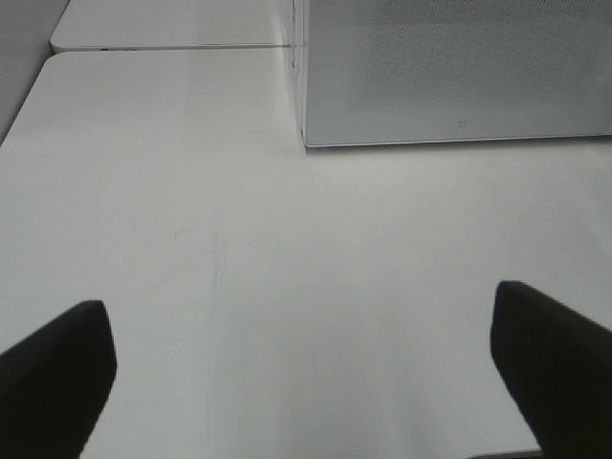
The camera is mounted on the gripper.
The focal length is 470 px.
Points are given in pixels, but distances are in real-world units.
how far pixel x=317, y=215 from pixel x=414, y=287
Tell me briefly. -> Somewhere around 0.123 m.
What depth does the camera see pixel x=104, y=122 at? Tell me briefly. -> Looks like 0.587 m.
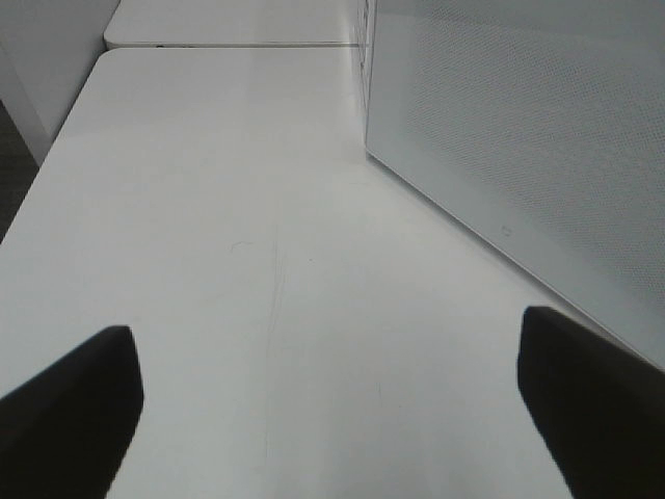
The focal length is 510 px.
how far pixel x=386, y=382 from pixel x=402, y=174
Tell me briefly. -> Somewhere around 0.223 m.
What depth does the camera see pixel x=482, y=281 at? Tell me briefly. -> Looks like 0.453 m.
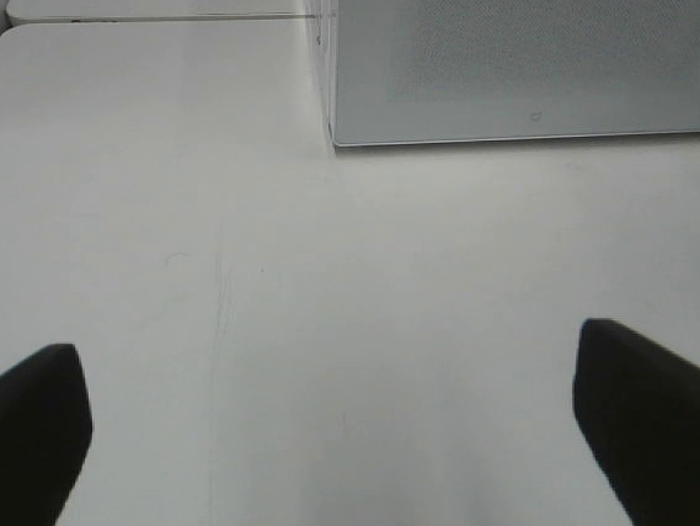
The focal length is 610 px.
how far pixel x=112, y=430 from pixel x=186, y=290
Tell me briefly. -> Somewhere around 0.111 m.
What depth does the camera see pixel x=441, y=161 at? Tell me briefly. -> Looks like 0.552 m.
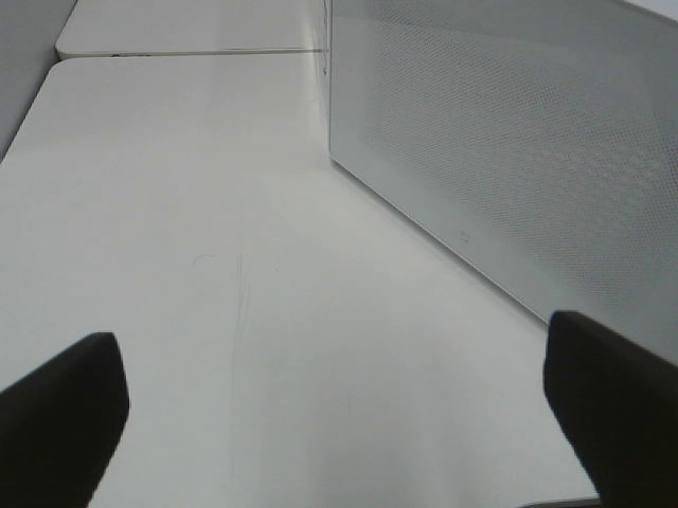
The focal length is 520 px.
how far pixel x=275, y=201 from pixel x=352, y=132
Tell me briefly. -> Somewhere around 0.102 m.
What depth does the camera see pixel x=529, y=412 at? Tell me briefly. -> Looks like 0.384 m.
